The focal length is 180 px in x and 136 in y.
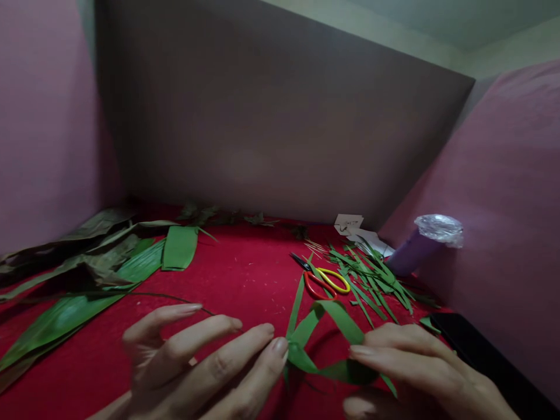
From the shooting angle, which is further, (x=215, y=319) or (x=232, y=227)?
(x=232, y=227)

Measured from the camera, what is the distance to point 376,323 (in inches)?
12.10

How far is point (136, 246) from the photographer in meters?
0.401

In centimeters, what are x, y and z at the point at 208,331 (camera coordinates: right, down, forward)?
(-4.4, 10.0, 11.6)

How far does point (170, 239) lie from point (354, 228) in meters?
0.572

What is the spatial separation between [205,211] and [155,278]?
0.271 meters

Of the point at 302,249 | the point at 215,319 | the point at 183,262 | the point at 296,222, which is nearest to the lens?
the point at 215,319

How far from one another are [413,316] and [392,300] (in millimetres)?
46

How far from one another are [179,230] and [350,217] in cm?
54.3

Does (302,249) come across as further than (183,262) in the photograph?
Yes

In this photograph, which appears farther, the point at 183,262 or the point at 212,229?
the point at 212,229

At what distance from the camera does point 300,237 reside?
1.756 feet

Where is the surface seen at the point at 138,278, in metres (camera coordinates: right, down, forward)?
(-0.240, 0.155, 0.330)

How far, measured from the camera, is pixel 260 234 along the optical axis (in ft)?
1.689

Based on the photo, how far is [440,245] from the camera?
0.398 metres

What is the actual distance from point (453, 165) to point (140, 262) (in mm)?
745

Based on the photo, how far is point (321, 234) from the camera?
0.577 meters

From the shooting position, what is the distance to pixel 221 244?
45.0 centimetres

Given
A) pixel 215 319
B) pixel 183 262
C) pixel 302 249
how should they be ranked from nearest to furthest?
pixel 215 319 → pixel 183 262 → pixel 302 249

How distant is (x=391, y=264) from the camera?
0.463 metres

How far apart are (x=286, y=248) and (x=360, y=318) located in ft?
0.804

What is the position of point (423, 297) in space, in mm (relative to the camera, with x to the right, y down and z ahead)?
(322, 259, 382)

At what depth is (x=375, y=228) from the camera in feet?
2.164
